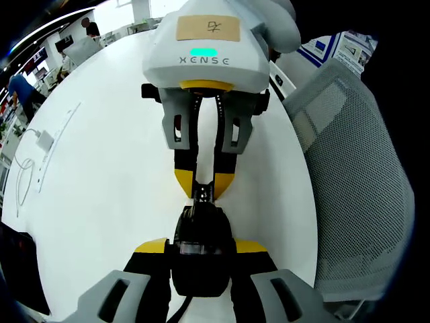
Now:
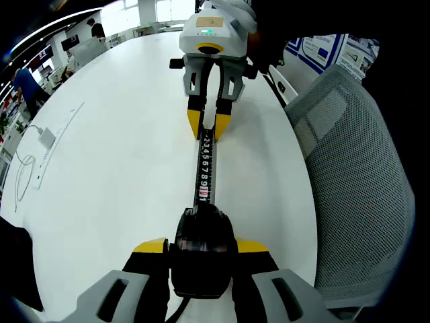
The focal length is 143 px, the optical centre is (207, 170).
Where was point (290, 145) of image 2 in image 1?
[289, 139]
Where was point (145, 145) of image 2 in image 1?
[142, 144]
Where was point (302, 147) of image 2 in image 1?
[300, 140]
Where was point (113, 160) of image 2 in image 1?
[111, 161]
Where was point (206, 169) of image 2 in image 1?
moved
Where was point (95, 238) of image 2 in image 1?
[97, 239]
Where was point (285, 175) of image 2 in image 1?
[284, 170]
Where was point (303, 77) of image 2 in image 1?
[301, 70]
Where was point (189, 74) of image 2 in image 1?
moved
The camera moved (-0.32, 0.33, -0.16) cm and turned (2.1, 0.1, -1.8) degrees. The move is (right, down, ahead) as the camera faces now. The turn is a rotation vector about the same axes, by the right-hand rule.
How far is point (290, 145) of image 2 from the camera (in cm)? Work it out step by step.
Match in image 1: (289, 139)
Lens distortion: too large to triangulate
Depth ≈ 23.5 cm
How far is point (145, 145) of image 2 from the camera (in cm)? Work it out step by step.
Match in image 1: (142, 144)
Lens distortion: too large to triangulate
Depth ≈ 21.7 cm
